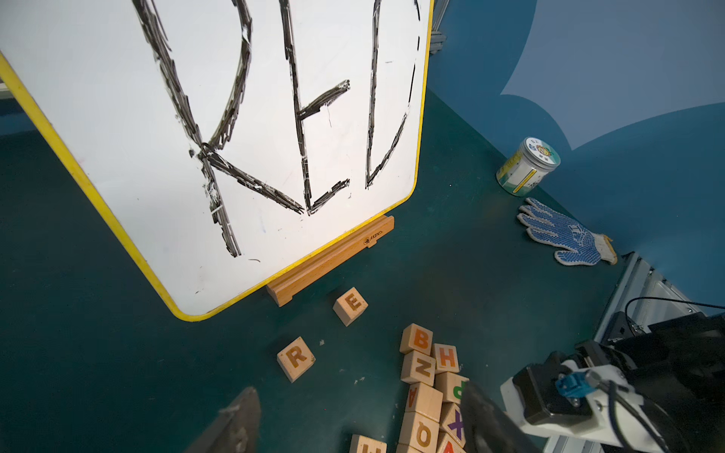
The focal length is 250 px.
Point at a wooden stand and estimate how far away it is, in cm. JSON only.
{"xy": [300, 277], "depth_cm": 27.6}
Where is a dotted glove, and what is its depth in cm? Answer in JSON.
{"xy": [552, 228], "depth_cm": 51.9}
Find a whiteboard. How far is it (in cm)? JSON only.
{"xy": [230, 120], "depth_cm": 18.9}
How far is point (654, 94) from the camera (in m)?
0.433
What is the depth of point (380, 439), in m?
0.272
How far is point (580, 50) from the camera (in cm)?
46.6
